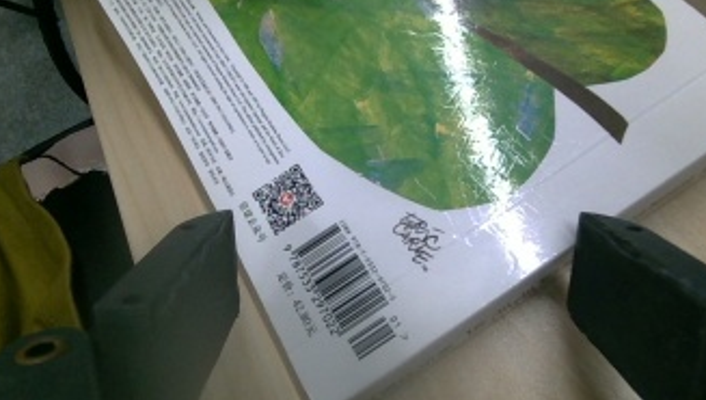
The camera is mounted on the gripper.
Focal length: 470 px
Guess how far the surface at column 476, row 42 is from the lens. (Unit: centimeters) Looks like 12.3 cm.
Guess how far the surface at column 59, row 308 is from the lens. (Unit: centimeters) Looks like 17.6 cm.
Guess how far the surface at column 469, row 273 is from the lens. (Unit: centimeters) Looks like 10.2 cm.
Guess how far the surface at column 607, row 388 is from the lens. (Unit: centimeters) Looks like 10.0 cm.
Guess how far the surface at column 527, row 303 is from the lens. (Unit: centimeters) Looks like 11.2 cm.
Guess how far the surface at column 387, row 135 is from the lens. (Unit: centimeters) Looks like 11.8 cm.
